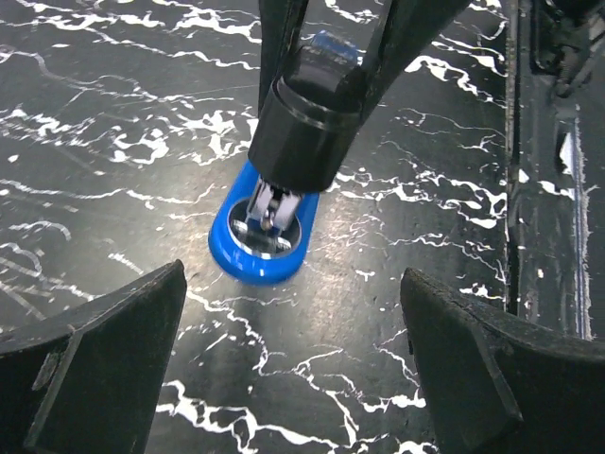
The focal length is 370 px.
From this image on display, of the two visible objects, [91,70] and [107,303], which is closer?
[107,303]

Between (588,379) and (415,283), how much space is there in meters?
0.077

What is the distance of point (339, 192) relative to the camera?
0.316 m

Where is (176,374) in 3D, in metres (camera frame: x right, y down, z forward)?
(-0.084, 0.102, 0.259)

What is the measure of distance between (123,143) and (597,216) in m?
0.445

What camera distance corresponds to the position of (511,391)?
0.234 ft

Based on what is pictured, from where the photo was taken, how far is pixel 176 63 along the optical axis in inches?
12.40

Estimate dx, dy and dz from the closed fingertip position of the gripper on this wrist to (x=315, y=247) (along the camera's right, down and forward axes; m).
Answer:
(0.018, -0.004, 0.151)

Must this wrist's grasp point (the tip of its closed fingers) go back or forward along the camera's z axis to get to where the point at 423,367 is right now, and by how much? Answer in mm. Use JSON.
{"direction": "back", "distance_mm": 29}

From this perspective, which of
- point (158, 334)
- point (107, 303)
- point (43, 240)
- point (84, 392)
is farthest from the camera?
point (43, 240)

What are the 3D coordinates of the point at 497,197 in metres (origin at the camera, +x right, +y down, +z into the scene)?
(0.190, -0.030, 0.347)

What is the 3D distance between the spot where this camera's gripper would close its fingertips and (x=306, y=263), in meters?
0.147

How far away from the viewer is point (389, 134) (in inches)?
13.37

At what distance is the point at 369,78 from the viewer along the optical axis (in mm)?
122

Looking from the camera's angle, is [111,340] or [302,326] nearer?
[111,340]

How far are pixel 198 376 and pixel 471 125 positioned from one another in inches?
13.10

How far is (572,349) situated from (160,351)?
113 mm

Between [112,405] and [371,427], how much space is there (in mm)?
236

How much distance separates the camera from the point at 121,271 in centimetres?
26.8

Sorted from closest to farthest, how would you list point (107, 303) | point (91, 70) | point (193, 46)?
point (107, 303) → point (91, 70) → point (193, 46)

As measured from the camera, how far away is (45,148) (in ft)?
0.912

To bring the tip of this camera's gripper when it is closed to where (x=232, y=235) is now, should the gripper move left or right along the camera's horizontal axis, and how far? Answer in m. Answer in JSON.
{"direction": "left", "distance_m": 0.020}

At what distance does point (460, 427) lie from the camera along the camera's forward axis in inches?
3.67

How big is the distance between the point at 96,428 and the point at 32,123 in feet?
0.917

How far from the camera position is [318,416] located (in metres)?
0.271

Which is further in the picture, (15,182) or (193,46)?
(193,46)

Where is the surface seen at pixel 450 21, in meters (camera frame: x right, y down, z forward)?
(0.044, -0.059, 0.103)
